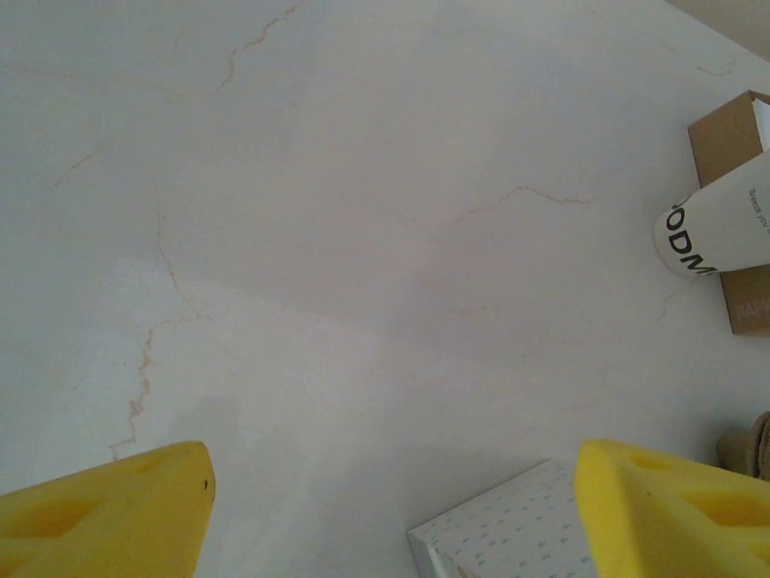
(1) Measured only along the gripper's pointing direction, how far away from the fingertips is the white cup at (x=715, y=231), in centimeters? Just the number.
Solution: 26.3
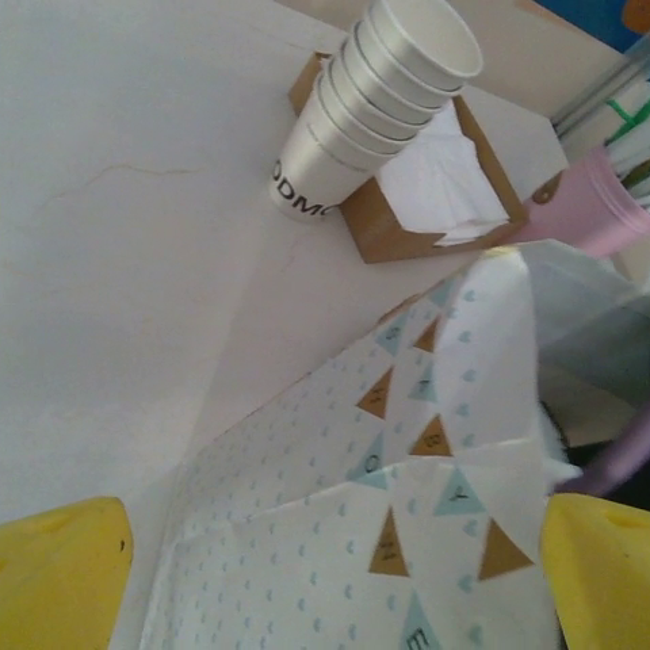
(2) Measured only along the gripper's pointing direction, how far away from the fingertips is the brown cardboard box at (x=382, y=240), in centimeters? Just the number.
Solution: 39.7
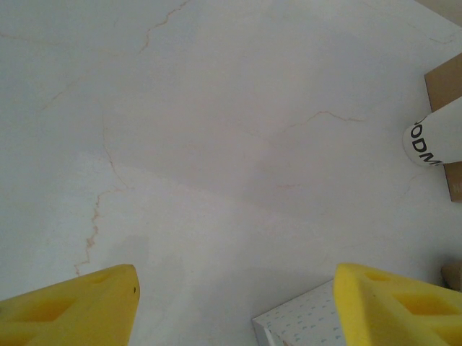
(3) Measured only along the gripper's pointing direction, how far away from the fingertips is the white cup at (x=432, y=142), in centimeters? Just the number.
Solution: 26.5
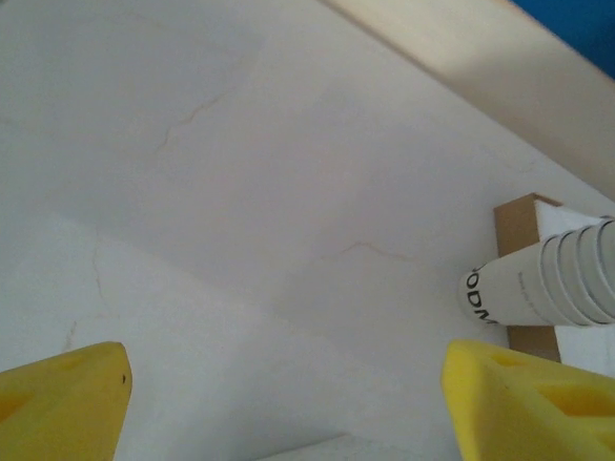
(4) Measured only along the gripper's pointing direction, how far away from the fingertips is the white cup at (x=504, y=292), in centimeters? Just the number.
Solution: 26.2
